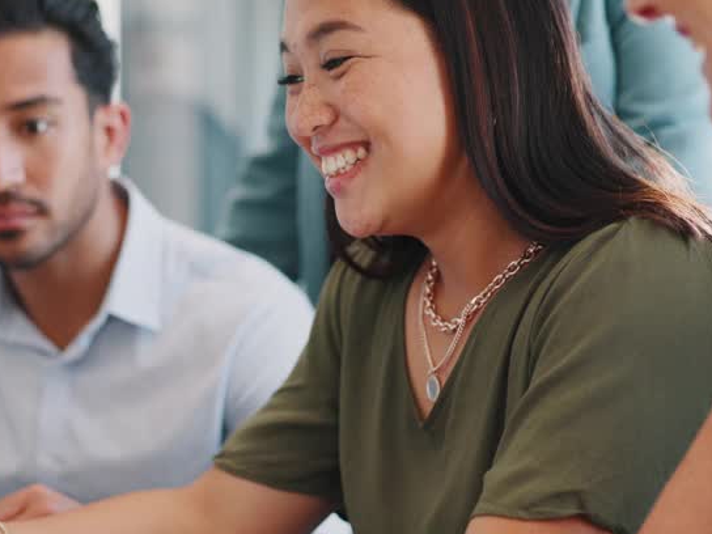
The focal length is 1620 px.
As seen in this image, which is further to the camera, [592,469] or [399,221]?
[399,221]

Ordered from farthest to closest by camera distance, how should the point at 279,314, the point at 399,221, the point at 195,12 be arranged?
the point at 195,12, the point at 279,314, the point at 399,221

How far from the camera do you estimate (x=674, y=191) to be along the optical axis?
1.44 metres

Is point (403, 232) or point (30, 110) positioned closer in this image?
point (403, 232)

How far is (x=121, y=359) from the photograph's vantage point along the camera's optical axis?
230cm

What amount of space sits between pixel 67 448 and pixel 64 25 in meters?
0.62

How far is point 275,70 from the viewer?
398cm

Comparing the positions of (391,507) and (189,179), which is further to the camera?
(189,179)

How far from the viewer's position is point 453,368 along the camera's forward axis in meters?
1.45

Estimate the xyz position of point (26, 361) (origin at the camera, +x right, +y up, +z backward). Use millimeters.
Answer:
(-481, -139, -2340)

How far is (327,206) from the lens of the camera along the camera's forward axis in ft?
5.75

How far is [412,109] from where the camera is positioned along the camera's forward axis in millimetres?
1449

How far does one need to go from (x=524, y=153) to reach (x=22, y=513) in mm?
664

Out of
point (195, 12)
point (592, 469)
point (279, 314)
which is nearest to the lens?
point (592, 469)

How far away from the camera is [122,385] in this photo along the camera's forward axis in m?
2.29

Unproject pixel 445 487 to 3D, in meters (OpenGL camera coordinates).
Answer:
(0.08, -0.19, -1.42)

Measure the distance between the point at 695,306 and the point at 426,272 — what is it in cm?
36

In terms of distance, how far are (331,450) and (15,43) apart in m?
0.95

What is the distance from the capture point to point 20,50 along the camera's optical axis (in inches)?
90.6

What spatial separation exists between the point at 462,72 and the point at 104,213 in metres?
1.05

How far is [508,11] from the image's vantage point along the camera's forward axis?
143 cm

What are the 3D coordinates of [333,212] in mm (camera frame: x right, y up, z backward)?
(-25, 58, -1733)

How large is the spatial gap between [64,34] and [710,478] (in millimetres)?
1513
